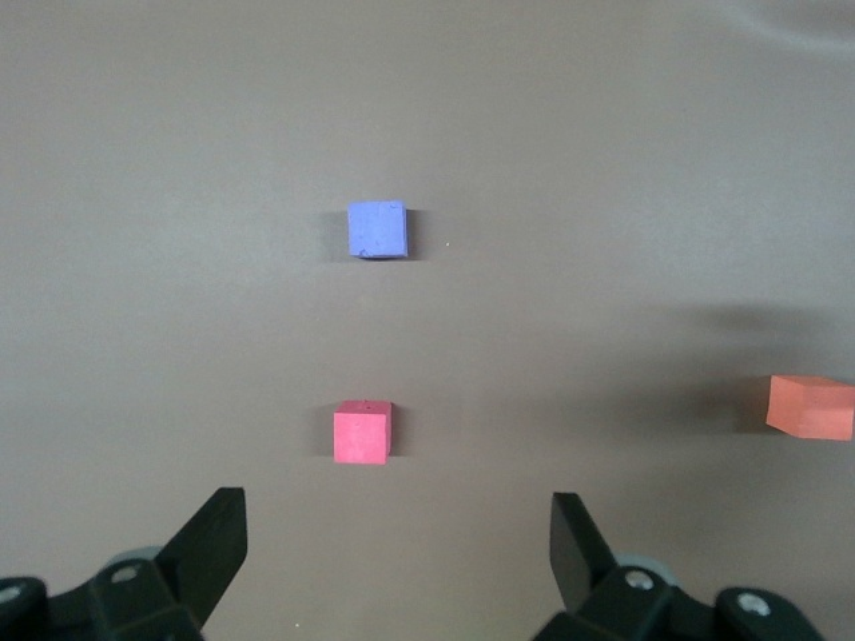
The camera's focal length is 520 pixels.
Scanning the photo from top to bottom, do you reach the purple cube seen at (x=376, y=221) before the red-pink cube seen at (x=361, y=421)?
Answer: yes
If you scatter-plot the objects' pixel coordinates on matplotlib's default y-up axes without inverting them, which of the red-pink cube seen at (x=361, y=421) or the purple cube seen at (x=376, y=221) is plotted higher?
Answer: the red-pink cube
